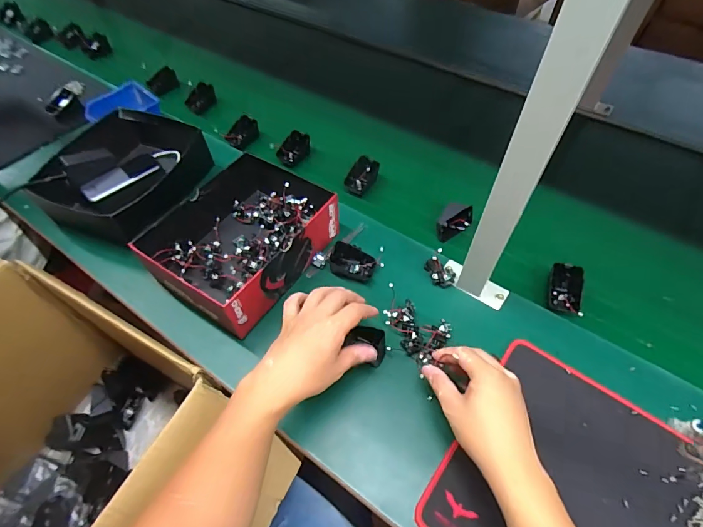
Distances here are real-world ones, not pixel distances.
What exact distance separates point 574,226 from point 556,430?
0.32 metres

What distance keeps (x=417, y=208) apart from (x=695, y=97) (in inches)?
26.19

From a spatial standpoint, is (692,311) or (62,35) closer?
(692,311)

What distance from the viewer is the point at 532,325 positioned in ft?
1.78

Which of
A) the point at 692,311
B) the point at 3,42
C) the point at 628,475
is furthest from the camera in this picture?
the point at 3,42

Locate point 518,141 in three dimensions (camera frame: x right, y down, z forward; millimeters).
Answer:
(157, -115, 365)

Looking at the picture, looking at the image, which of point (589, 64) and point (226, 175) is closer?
point (589, 64)

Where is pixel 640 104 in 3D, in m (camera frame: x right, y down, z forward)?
(0.627, -0.346, 0.844)

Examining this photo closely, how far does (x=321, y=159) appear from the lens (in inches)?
29.07

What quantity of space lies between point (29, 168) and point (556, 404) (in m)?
0.94

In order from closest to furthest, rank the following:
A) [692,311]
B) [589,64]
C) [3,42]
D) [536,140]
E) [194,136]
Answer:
[589,64], [536,140], [692,311], [194,136], [3,42]

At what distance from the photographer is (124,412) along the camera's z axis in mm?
737

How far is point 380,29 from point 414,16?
0.345 ft

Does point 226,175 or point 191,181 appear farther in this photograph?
point 191,181

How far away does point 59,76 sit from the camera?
0.84m

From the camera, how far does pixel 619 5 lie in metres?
0.26

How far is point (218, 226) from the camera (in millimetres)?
642

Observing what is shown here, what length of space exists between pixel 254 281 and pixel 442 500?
0.34 meters

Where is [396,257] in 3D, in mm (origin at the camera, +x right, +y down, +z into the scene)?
(70, -9, 603)

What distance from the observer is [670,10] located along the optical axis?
1313 mm

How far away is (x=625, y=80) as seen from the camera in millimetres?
877

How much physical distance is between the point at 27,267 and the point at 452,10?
110.4cm

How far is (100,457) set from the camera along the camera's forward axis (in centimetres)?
64.3
